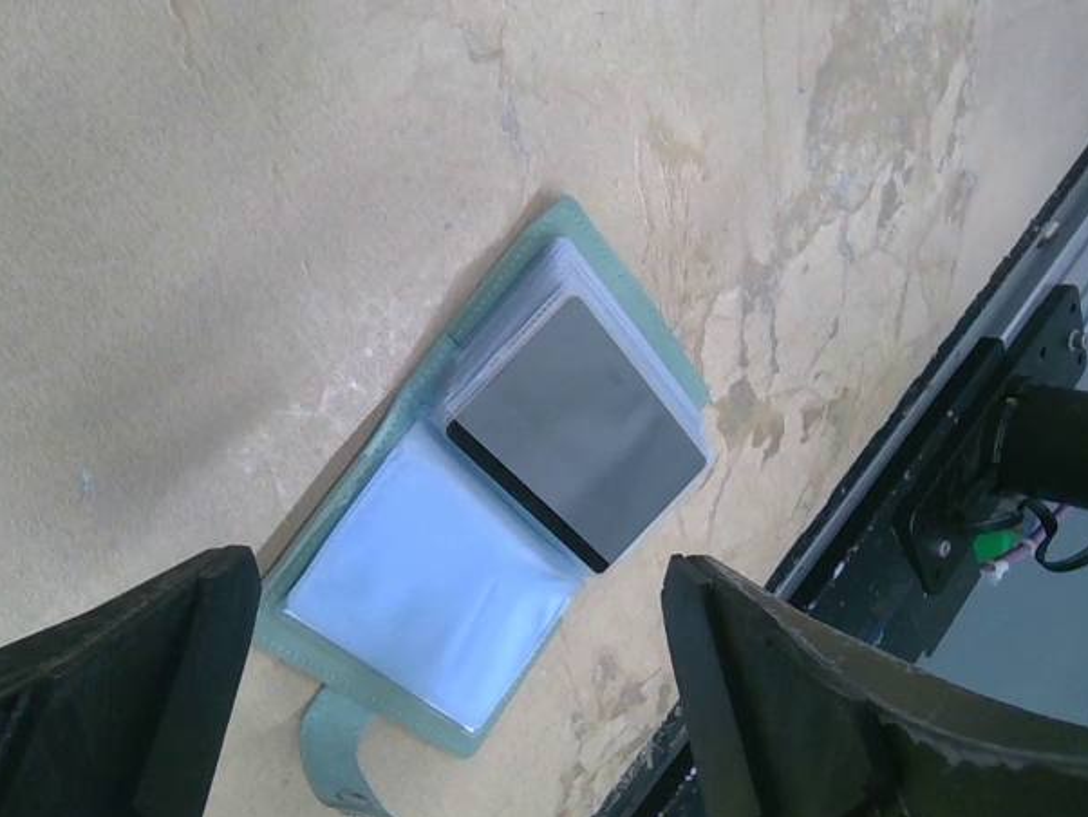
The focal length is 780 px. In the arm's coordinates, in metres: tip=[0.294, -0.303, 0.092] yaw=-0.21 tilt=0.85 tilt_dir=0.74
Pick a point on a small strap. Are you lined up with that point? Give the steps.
Small strap: at (337, 722)
Where the gripper would land if lowered vertically: (308, 480)
Gap right in the image ≈ 0.006 m
Gap up in the image ≈ -0.074 m
Image right, in the arm's axes = (cos(yaw), sin(yaw)) = (cos(-0.21), sin(-0.21)) = (0.978, -0.208)
Image up, in the arm's axes = (-sin(yaw), cos(yaw)) = (0.208, 0.978)
Move = gap right × image right + gap up × image up = 0.006 × (0.978, -0.208) + (-0.074) × (0.208, 0.978) = (-0.010, -0.074) m
Target = tip + move = (0.294, -0.303) + (-0.010, -0.074) = (0.284, -0.377) m
Distance to move = √((-0.010)² + (-0.074)²) = 0.075 m
Lined up (within 0.02 m)? 0.075 ≥ 0.02, so no
